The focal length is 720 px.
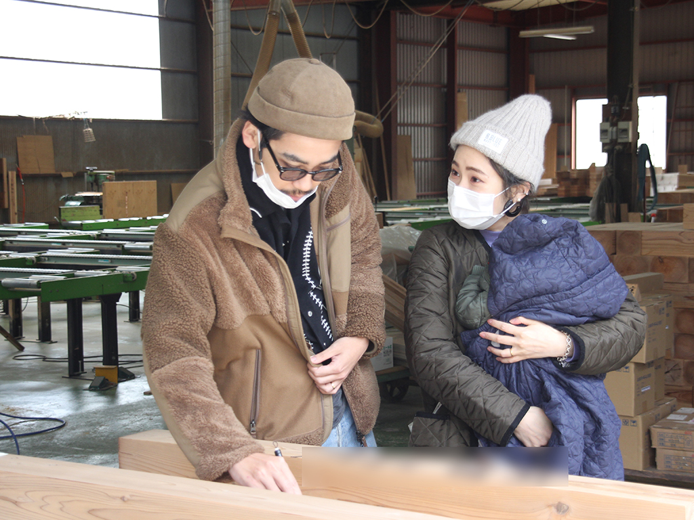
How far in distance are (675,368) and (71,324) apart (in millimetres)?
3667

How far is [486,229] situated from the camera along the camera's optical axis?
168cm

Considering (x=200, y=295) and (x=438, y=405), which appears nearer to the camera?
(x=200, y=295)

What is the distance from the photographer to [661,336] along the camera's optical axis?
10.7 feet

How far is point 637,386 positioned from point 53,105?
10.4 meters

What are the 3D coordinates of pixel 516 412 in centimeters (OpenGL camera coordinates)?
(34, -30, -144)

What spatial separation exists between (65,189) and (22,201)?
0.72 m

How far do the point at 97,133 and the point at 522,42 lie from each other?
10256 millimetres

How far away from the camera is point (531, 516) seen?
3.30ft

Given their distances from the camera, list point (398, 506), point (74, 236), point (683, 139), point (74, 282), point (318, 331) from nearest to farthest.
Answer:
point (398, 506) → point (318, 331) → point (74, 282) → point (74, 236) → point (683, 139)

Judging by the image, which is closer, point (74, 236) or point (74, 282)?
point (74, 282)

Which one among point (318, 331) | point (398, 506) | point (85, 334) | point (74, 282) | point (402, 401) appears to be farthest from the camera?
point (85, 334)

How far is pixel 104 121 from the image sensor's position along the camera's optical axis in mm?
11727

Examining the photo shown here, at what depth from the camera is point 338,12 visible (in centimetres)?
1454

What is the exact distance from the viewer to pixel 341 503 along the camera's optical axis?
0.92 meters

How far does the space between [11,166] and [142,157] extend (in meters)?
2.17

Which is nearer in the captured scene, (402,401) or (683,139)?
(402,401)

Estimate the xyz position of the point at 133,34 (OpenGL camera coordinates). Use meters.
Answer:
(-3.55, 3.75, -12.02)

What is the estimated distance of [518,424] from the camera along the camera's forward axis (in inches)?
56.7

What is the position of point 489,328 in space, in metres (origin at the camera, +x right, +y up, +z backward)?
(0.30, -0.14, -1.52)

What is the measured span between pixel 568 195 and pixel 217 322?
11.5 m

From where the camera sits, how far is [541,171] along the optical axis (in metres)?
1.66

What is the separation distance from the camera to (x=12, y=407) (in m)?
4.58
